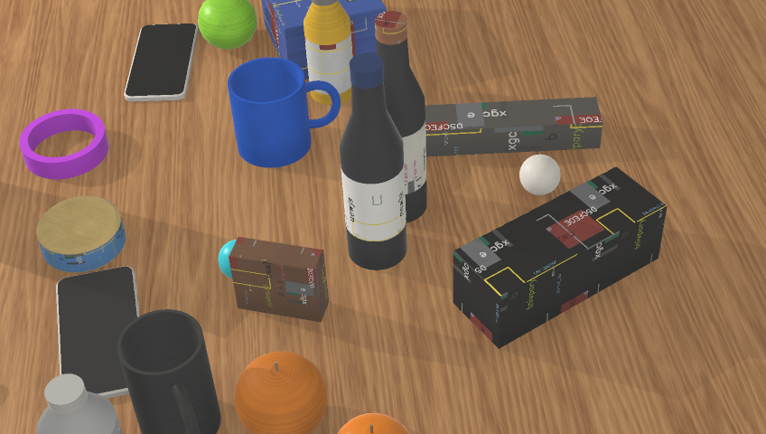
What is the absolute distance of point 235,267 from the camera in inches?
43.40

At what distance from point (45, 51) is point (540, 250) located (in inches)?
28.71

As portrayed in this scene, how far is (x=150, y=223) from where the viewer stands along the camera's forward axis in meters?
1.24

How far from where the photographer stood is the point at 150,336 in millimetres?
1010

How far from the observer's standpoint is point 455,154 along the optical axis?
1295 mm

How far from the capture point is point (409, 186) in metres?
1.19

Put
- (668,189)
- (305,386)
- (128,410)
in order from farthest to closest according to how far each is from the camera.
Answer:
(668,189) > (128,410) > (305,386)

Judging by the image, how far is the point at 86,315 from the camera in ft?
3.72

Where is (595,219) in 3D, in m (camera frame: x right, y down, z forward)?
(0.201, 0.002, 1.111)

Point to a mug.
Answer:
(278,120)

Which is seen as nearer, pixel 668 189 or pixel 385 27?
pixel 385 27

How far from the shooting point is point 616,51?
142.5cm

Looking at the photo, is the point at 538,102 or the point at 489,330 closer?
the point at 489,330

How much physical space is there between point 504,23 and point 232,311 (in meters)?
0.56

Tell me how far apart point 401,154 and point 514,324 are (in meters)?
0.19

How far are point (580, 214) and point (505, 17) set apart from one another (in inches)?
17.67

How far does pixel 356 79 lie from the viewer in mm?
1035

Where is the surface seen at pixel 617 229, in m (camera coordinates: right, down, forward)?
(0.219, 0.011, 1.100)
